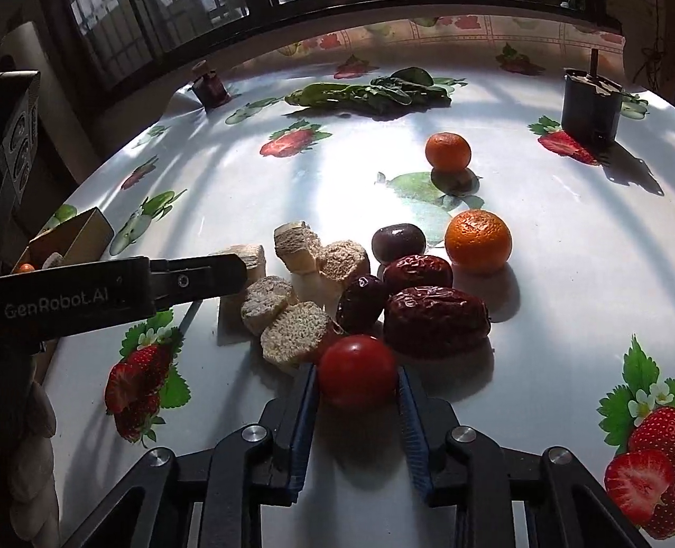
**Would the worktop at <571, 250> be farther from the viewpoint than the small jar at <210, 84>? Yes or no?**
No

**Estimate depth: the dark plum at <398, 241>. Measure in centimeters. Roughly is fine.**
15

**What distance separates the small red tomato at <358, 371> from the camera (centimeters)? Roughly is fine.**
10

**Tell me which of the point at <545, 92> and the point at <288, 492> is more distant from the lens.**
point at <545, 92>

